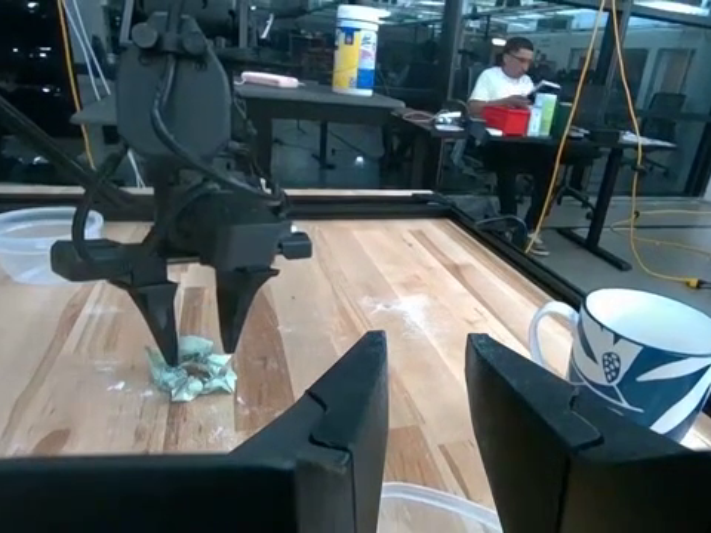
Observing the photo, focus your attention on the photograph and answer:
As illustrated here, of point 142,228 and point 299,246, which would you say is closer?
point 299,246

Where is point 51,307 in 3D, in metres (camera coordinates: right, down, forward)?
(-0.282, 0.038, 0.463)

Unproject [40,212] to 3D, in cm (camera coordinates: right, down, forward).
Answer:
(-34.1, -5.9, 54.2)

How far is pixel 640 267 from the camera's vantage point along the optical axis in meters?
2.978

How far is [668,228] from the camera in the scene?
3706 millimetres

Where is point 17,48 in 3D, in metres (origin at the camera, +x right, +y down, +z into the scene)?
(-2.250, -1.456, 3.335)

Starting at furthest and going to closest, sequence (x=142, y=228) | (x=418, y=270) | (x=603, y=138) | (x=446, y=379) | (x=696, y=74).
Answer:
(x=696, y=74) → (x=603, y=138) → (x=142, y=228) → (x=418, y=270) → (x=446, y=379)

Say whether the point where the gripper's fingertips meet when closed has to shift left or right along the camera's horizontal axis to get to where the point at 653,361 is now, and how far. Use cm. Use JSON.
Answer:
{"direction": "right", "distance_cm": 14.9}

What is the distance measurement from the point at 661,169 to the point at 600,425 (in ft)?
16.307

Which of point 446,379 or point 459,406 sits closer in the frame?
point 459,406

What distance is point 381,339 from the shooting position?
102mm

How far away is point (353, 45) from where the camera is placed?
1.245 meters

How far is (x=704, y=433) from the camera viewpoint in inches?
13.56

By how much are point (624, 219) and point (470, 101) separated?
2011 millimetres

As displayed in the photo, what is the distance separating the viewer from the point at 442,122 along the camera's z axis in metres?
2.654

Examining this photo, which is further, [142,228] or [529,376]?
[142,228]

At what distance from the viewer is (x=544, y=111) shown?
2556 mm

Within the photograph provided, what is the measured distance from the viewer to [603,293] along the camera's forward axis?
31.1cm

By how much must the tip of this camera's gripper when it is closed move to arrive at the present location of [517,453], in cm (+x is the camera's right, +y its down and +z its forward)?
(0.8, 1.1, -3.4)

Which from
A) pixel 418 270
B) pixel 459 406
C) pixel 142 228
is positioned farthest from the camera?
pixel 142 228

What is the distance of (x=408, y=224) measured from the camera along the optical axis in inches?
30.70

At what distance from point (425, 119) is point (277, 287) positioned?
238.5 centimetres

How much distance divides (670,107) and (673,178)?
649 millimetres

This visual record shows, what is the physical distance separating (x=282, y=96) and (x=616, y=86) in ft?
10.532

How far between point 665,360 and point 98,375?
38.6 cm

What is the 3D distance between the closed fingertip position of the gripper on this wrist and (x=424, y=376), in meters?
0.298

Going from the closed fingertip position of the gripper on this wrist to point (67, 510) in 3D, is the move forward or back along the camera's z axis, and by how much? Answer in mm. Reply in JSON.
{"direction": "back", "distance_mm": 70}
